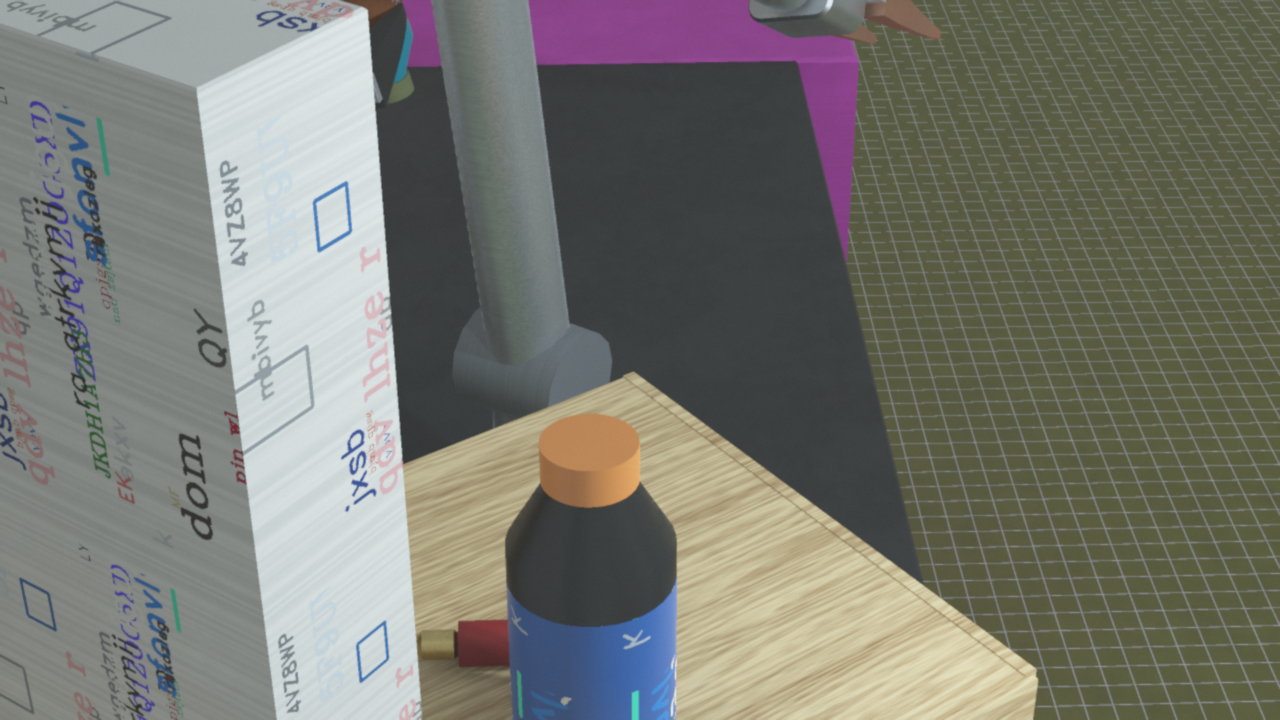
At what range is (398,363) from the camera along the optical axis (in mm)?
1422

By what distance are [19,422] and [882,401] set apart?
7.680 ft

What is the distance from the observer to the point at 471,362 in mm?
1198

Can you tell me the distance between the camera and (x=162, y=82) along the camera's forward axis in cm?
42.9

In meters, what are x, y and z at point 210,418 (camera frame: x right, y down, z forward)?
(-0.099, 0.014, 0.474)

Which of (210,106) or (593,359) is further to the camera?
(593,359)

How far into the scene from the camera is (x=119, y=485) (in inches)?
20.06

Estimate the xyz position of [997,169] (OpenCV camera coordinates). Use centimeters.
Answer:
(59.2, -31.6, 340.1)

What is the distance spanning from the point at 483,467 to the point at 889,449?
574 mm

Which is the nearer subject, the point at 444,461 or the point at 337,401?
the point at 337,401

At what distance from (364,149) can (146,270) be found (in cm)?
5.7

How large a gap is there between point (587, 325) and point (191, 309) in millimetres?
1007

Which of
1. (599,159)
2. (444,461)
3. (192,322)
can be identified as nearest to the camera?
(192,322)

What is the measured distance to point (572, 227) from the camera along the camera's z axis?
5.209ft

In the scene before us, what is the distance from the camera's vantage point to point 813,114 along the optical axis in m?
1.88

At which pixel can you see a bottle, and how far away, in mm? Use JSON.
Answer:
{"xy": [591, 583], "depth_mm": 605}

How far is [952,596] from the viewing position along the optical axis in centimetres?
245.4

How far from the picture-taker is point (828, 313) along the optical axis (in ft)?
4.85
